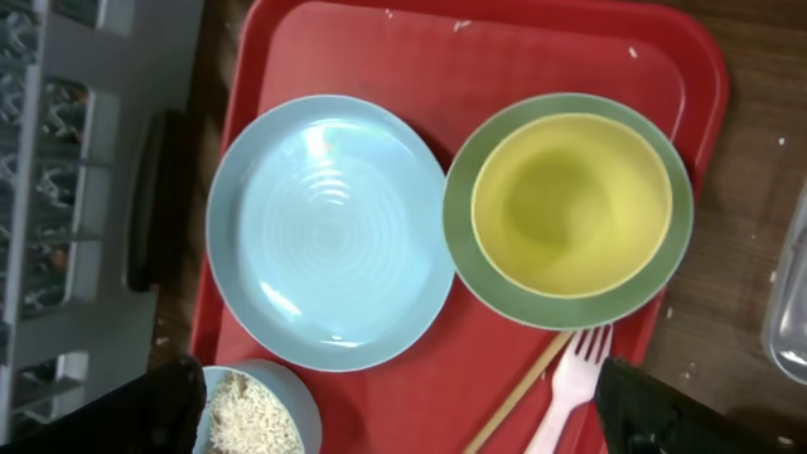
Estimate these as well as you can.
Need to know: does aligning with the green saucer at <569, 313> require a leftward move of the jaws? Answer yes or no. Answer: No
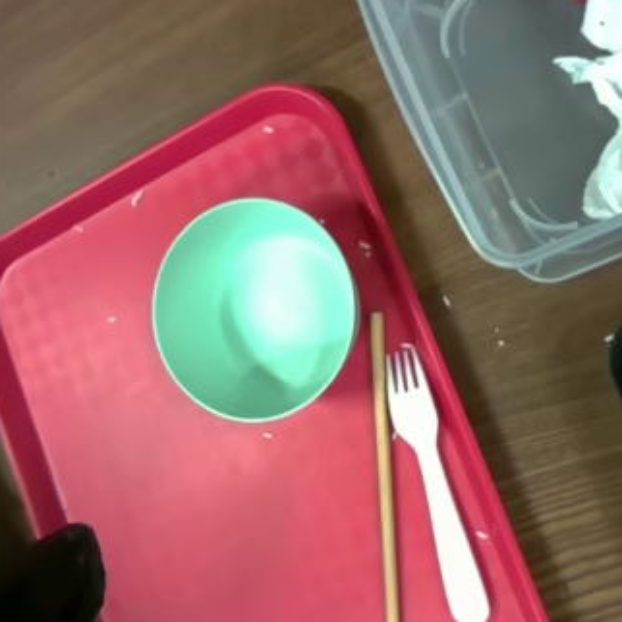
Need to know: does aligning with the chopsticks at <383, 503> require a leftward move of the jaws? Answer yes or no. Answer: Yes
